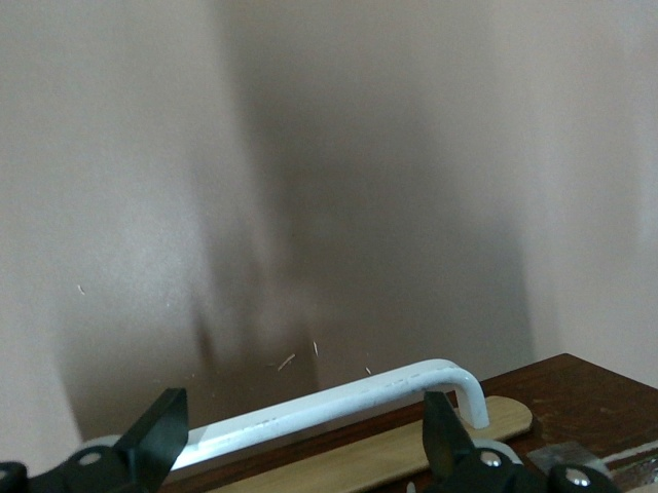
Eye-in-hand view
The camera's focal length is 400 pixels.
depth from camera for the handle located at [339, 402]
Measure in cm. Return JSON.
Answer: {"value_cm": 15.3}
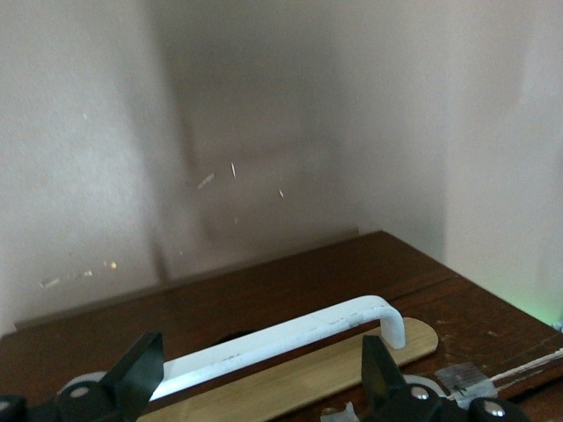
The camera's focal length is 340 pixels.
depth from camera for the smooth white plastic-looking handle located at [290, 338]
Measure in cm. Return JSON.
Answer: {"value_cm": 16.1}
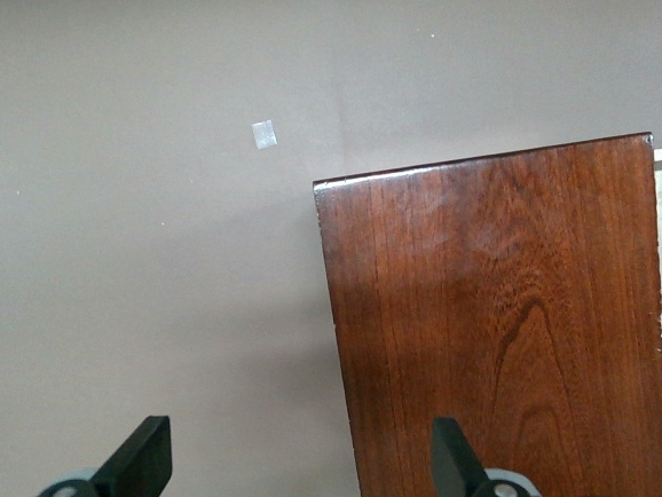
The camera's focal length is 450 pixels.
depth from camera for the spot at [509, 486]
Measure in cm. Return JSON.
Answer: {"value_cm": 10.3}
